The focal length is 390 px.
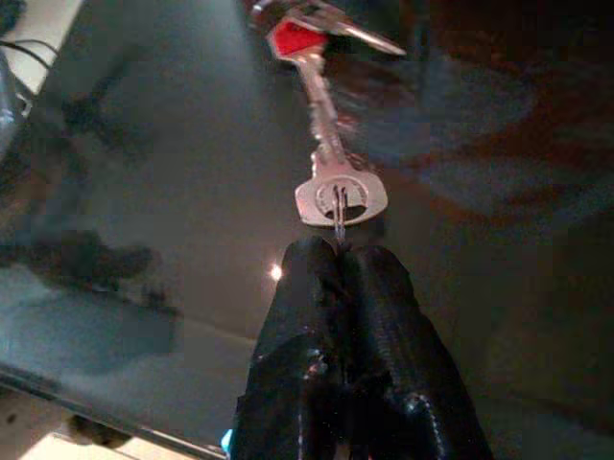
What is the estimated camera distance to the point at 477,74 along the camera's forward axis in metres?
0.16

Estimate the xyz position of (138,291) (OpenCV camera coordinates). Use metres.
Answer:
(-0.071, 0.028, 0.164)

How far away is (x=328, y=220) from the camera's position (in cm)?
12.1

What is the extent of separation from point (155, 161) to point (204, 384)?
4.08 inches

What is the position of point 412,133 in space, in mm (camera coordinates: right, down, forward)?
(42, -36, 153)

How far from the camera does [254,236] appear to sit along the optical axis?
0.16 meters

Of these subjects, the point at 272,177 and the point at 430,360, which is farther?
the point at 272,177

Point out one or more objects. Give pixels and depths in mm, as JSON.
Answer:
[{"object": "keys", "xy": [322, 143], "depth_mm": 130}]

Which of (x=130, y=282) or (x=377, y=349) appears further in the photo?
(x=130, y=282)

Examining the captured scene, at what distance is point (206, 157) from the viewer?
0.18 metres

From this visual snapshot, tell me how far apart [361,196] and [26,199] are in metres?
0.18

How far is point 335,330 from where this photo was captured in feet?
0.21

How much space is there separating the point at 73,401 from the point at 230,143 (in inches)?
4.93

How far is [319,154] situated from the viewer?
0.417ft

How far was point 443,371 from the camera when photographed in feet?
0.20

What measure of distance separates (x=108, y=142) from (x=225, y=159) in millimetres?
68

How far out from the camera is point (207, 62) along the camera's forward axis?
19.5cm
